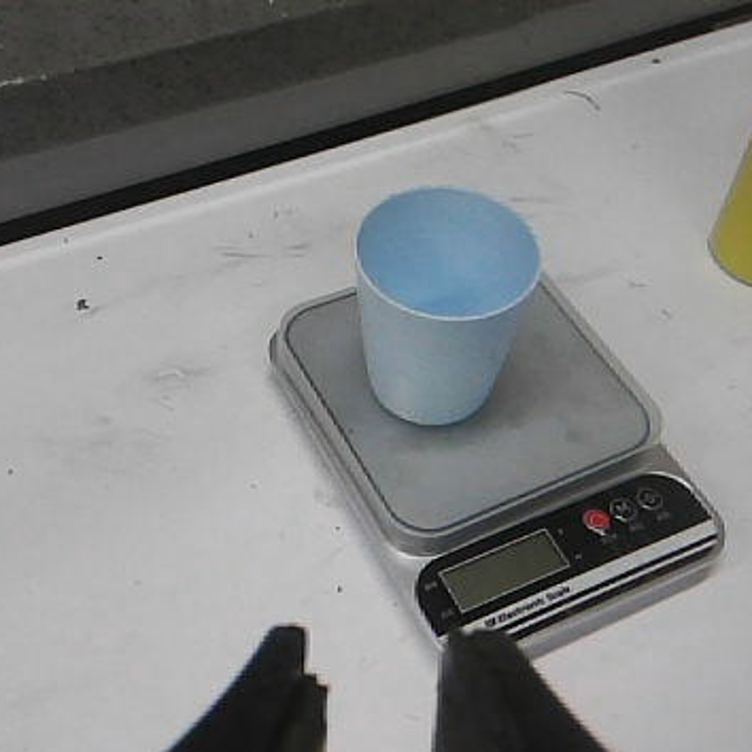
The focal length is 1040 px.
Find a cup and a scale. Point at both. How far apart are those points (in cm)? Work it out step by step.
Cup: pixel (447, 260), depth ~ 45.5 cm
Scale: pixel (536, 519), depth ~ 45.5 cm
Offset in the image plane ~ 12.0 cm
Depth offset = 45.5 - 45.5 = 0.0 cm
Straight-line distance = sqrt(offset in the image plane**2 + depth offset**2) = sqrt(12.0**2 + 0.0**2) = 12.0 cm
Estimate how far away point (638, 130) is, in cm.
66.5
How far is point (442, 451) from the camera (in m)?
0.455
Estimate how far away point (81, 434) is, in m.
0.495
